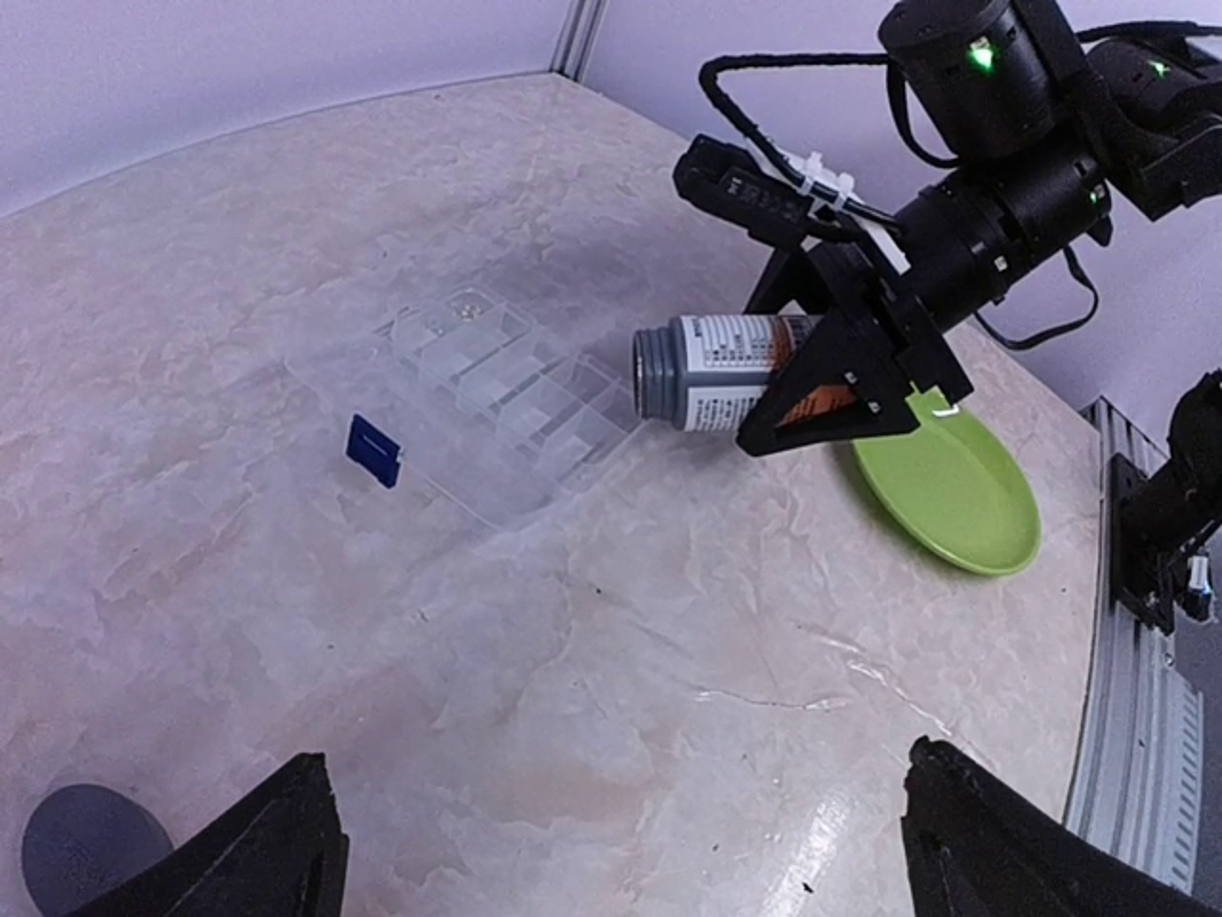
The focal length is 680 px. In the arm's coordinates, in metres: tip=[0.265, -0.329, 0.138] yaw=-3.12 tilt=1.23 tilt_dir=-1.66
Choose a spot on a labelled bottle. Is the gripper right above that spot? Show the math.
Labelled bottle: pixel (701, 371)
Going straight down, the gripper lands at: (503, 886)
Offset right in the image: about 0.058 m
Offset up in the image: about 0.192 m
Image right, in the arm's axes = (cos(yaw), sin(yaw)) = (cos(-3.12), sin(-3.12)) = (-1.000, -0.022)
Image up, in the arm's axes = (-sin(yaw), cos(yaw)) = (0.022, -1.000)
Move = offset right * image right + offset up * image up = 0.058 * (-1.000, -0.022) + 0.192 * (0.022, -1.000) = (-0.054, -0.193) m
Target = tip + move = (0.265, -0.329) + (-0.054, -0.193) = (0.211, -0.522) m
Length of the move = sqrt((-0.054)^2 + (-0.193)^2) = 0.200 m
Lined up (within 0.02 m)? 0.200 >= 0.02, so no
